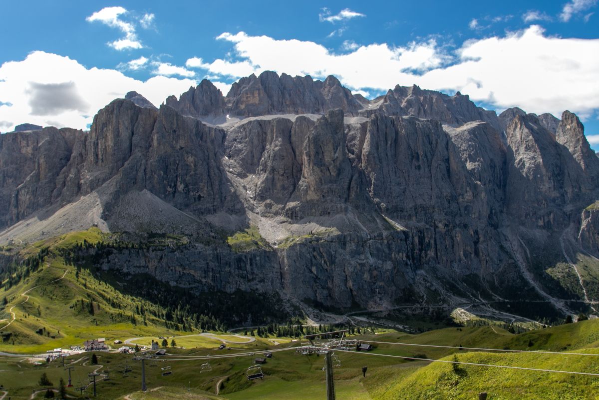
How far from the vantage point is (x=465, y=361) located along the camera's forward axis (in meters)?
70.1

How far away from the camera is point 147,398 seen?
68438 mm

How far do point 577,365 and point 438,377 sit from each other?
1532cm

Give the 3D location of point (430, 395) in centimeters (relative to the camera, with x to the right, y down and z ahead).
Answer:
(1522, 2279, 6500)

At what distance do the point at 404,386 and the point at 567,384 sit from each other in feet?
65.6

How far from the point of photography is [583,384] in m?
57.2

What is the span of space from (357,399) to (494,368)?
18185mm

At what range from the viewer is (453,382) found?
65.3 meters

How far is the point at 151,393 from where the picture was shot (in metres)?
70.9

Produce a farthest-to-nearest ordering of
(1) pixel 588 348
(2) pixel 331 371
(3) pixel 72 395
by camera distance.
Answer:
(3) pixel 72 395 > (1) pixel 588 348 > (2) pixel 331 371

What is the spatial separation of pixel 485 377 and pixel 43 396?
60.6 metres

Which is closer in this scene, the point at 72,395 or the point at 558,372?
the point at 558,372

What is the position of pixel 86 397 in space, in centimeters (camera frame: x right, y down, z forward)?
(-3061, 2824, 7994)

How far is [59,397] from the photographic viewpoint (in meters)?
75.8

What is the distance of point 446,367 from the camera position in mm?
68000

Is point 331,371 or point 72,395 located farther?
point 72,395

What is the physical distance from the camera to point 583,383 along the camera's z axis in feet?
188

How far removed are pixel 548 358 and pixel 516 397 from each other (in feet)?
30.2

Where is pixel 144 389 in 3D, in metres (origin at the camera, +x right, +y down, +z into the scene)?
(-21.40, 26.15, 76.94)

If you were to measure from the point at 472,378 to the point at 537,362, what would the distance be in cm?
772

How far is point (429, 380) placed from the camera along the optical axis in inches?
2660

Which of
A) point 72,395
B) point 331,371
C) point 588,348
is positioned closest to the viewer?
point 331,371

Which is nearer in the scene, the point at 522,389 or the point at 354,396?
the point at 522,389
